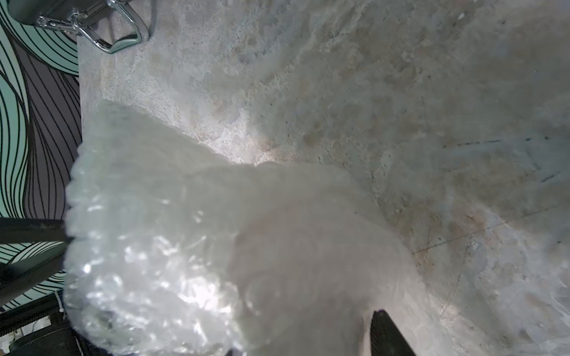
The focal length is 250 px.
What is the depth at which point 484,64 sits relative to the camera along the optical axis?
101 millimetres

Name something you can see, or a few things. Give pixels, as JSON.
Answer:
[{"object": "mug", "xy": [299, 262]}]

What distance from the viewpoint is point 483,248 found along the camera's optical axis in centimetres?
11.1

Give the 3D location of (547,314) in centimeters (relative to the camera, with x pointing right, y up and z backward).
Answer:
(11.8, -5.7, -9.8)

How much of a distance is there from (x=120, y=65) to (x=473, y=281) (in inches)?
15.60

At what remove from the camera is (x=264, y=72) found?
0.183 metres

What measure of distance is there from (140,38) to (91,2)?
0.054 m

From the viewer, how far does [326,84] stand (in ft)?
0.501

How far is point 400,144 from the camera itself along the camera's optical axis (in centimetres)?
12.9

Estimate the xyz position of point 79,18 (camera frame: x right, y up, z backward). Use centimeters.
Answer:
(-21.9, 16.0, -30.5)

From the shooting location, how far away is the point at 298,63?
0.163m

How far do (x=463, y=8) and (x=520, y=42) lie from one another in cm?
2.7

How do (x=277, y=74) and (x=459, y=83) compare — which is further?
(x=277, y=74)

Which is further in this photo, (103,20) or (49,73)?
(49,73)

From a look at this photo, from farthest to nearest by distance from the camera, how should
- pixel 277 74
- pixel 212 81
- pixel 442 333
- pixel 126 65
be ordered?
pixel 126 65, pixel 212 81, pixel 277 74, pixel 442 333

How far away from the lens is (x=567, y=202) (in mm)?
89

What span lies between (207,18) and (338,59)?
0.416 ft

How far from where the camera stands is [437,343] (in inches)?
5.17
